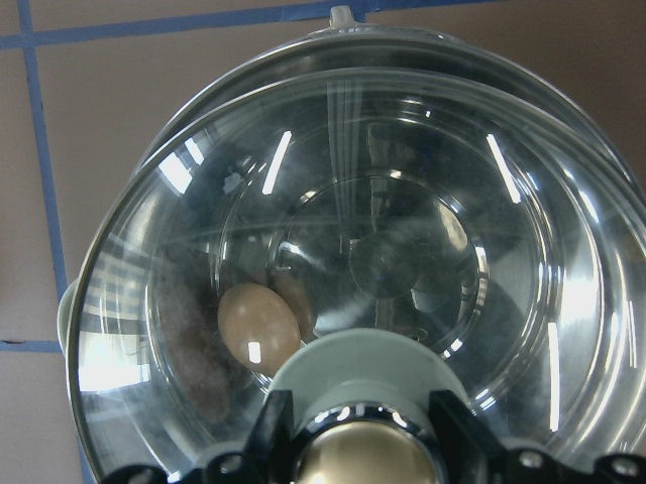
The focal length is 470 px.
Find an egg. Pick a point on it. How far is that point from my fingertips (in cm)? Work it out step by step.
Where the fingertips would meet: at (360, 414), depth: about 16.0 cm
Egg: at (256, 322), depth: about 26.2 cm
Ahead = object depth - fingertip depth = 26.2 - 16.0 = 10.2 cm
Right of the fingertips: about -5.1 cm
Down from the fingertips: about -1.3 cm
Straight-line distance = sqrt(ahead^2 + right^2 + down^2) = sqrt(10.2^2 + (-5.1)^2 + (-1.3)^2) = 11.5 cm
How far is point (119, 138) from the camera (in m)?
0.342
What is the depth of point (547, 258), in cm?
24.0
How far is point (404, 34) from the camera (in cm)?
17.8
